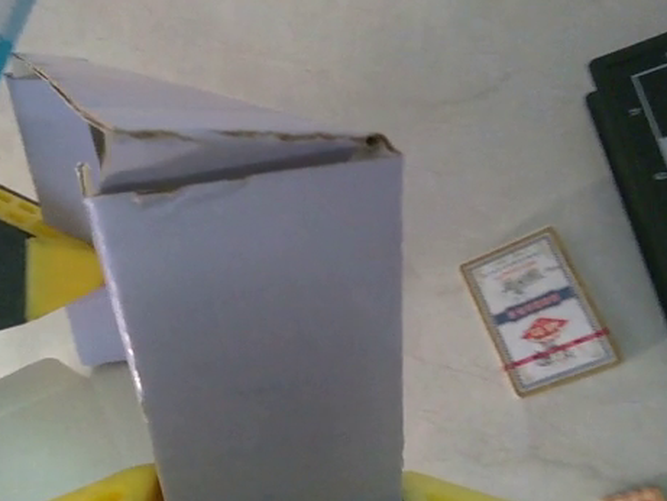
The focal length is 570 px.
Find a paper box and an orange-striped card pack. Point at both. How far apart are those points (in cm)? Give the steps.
Paper box: at (242, 222), depth ≈ 5.7 cm
Orange-striped card pack: at (544, 326), depth ≈ 32.8 cm
Offset across the image ≈ 16.7 cm
Depth offset = 32.8 - 5.7 = 27.1 cm
Total distance = √(offset across the image² + depth offset²) = √(16.7² + 27.1²) = 31.8 cm
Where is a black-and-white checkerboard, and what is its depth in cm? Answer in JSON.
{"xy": [664, 102], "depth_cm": 30.4}
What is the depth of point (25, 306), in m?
0.223
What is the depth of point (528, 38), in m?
0.385
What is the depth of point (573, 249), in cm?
34.7
